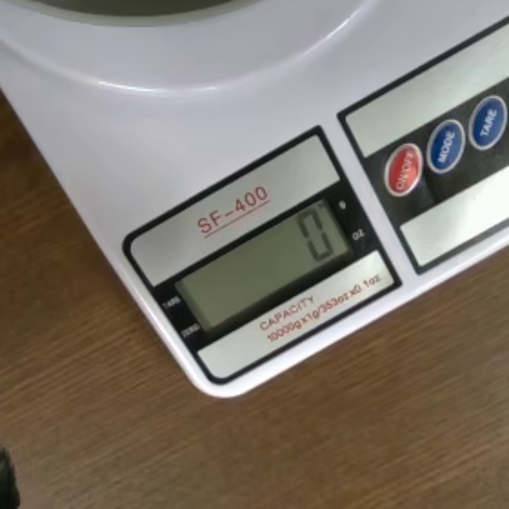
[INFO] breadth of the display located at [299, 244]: 1.8 centimetres
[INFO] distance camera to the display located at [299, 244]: 18.0 centimetres
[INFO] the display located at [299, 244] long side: 5.2 centimetres
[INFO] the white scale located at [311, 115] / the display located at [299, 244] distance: 3.8 centimetres
